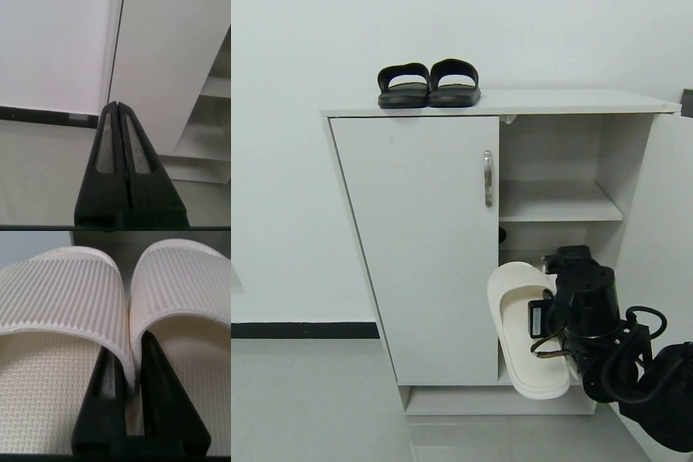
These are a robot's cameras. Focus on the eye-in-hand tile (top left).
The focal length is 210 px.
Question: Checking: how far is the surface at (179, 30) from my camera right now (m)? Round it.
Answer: 0.52 m from the camera.

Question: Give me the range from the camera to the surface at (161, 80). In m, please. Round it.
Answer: It's roughly 0.59 m from the lens.

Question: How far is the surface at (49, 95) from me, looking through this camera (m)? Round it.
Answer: Depth: 0.91 m.

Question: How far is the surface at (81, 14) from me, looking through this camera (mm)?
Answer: 740 mm or so.

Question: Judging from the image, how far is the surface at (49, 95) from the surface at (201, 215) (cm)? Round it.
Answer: I get 77 cm.

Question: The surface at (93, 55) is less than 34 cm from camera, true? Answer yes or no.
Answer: No.

